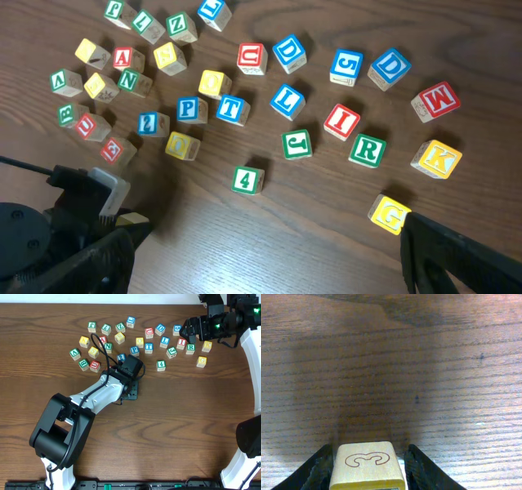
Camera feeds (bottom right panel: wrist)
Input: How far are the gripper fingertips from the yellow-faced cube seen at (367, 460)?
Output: My estimate: 0.017 meters.
